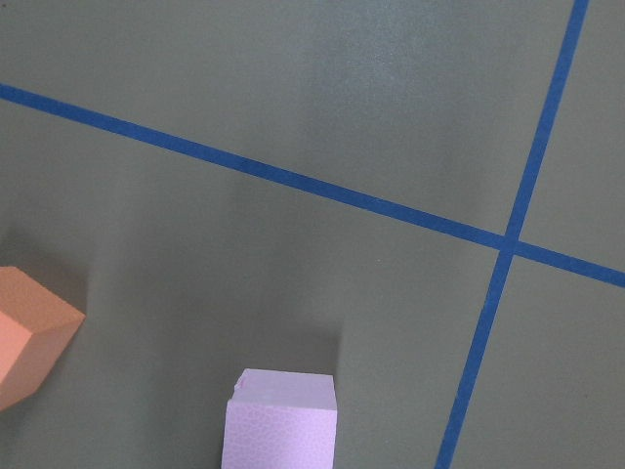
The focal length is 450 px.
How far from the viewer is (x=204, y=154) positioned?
30.9cm

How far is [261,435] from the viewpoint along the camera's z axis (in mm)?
247

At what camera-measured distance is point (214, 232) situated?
309 millimetres

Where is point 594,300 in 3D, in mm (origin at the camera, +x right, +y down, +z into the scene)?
(195, 47, 312)

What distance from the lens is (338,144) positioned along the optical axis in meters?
0.310

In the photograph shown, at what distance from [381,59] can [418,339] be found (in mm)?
195

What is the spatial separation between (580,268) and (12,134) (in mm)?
403

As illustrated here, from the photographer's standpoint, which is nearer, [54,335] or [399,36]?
[54,335]

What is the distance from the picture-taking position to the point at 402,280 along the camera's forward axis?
31.0cm

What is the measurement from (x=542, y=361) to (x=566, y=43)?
0.221 meters

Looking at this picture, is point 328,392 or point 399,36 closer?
point 328,392

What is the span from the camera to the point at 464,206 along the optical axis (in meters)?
0.311

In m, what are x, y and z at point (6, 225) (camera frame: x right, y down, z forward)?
(-0.210, -0.005, 0.308)

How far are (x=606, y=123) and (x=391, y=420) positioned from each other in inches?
10.02

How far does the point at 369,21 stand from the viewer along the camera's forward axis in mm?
311

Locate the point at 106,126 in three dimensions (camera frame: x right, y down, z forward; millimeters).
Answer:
(-141, -73, 308)

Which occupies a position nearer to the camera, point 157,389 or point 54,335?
point 54,335

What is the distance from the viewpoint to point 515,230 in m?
0.311

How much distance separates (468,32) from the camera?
31.1 cm

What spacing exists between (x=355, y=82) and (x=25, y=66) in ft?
0.747

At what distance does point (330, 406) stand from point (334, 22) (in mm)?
249
